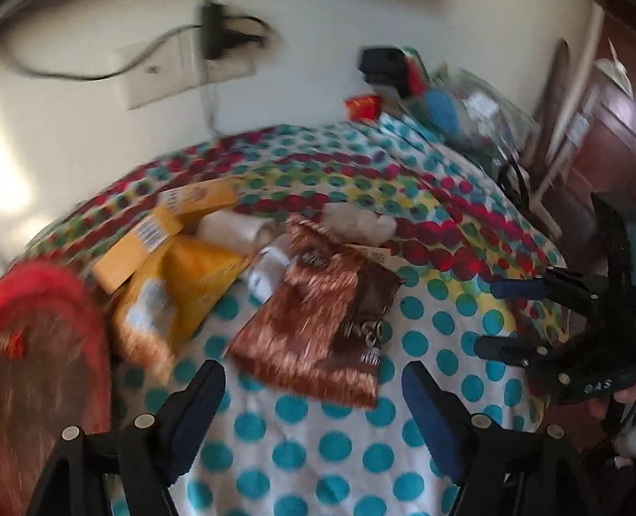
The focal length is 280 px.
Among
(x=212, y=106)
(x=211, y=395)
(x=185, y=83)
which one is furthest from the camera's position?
(x=212, y=106)

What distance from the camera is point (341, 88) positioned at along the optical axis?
43.3cm

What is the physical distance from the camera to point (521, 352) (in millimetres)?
135

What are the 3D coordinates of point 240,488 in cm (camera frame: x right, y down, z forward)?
(-5.2, 15.6, 14.0)

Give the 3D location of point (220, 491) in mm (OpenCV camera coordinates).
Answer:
(-67, 157, 135)

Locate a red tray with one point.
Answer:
[41,298]

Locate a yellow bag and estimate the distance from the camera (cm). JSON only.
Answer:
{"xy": [174, 298], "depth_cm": 17.7}

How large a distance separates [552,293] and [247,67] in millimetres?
429

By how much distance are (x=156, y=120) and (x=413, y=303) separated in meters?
0.372

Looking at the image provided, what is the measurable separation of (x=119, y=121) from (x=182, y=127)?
91mm

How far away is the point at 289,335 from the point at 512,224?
33.6 cm

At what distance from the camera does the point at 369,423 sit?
0.179 meters

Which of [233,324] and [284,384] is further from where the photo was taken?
[233,324]

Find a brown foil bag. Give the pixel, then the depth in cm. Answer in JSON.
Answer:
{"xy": [317, 316], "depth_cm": 17.0}

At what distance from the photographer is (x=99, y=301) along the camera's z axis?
0.721ft

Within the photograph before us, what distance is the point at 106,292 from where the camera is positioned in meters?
0.228

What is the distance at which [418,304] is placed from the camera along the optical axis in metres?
0.248

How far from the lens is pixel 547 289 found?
7.14 inches

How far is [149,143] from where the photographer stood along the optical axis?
30.8 cm

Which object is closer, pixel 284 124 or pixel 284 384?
pixel 284 384
